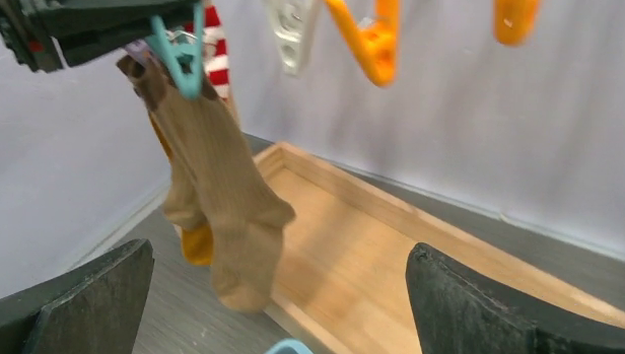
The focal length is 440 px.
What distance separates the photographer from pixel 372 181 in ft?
2.470

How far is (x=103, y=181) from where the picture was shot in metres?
0.741

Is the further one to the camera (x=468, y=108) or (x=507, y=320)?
(x=468, y=108)

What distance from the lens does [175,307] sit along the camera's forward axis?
584mm

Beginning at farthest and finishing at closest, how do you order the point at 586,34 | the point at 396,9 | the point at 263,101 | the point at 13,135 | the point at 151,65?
the point at 263,101 → the point at 13,135 → the point at 586,34 → the point at 151,65 → the point at 396,9

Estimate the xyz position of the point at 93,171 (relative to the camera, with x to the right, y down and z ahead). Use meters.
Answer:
(-0.370, -0.009, 0.720)

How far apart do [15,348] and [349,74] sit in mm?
657

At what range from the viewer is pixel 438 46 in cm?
58.6

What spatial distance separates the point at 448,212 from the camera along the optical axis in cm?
68.3

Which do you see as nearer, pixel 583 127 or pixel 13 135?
pixel 583 127

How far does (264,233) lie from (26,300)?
1.155 ft

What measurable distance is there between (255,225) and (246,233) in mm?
12

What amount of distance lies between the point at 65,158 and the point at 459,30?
1.979 feet

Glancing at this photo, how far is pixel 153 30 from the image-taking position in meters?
0.234

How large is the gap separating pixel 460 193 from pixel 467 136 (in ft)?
0.341

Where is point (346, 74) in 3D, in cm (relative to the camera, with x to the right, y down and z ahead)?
(5.2, -15.9, 69.5)

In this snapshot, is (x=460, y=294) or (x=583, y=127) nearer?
(x=460, y=294)

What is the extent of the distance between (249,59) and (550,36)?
0.482 metres

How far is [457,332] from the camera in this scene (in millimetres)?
107

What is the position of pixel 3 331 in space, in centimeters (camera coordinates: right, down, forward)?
(-5.2, 2.6, 6.9)

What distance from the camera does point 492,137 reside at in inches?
24.28

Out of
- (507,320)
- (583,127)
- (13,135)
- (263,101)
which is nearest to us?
(507,320)

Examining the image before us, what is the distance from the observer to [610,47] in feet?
1.589
